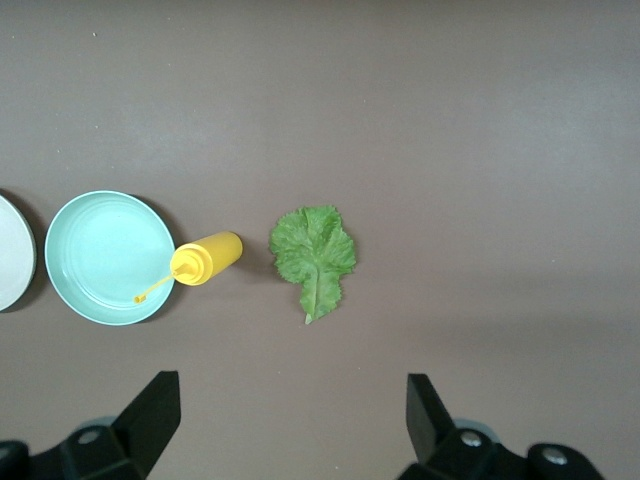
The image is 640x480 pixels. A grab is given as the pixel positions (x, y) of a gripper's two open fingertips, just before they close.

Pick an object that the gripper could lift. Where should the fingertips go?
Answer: [[183, 235], [211, 288]]

